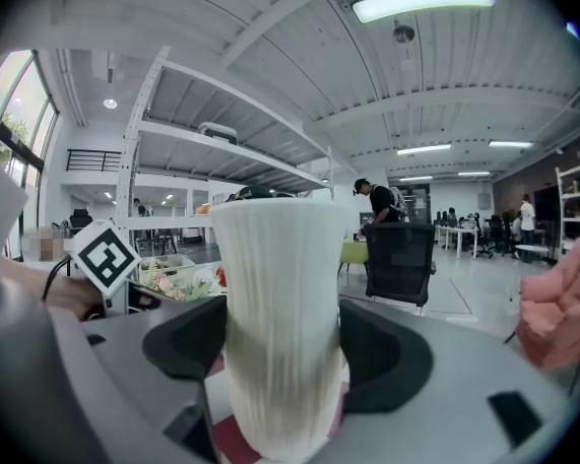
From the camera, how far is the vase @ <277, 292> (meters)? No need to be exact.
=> Roughly 0.06 meters from the viewpoint.
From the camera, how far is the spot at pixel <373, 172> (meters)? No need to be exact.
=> Roughly 4.43 meters from the viewpoint.
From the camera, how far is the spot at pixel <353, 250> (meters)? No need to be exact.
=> Roughly 2.28 meters from the viewpoint.
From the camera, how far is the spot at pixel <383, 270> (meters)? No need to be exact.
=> Roughly 1.04 meters from the viewpoint.
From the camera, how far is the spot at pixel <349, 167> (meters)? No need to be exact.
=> Roughly 4.04 meters from the viewpoint.
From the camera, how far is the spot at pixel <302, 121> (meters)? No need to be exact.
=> Roughly 2.18 meters from the viewpoint.
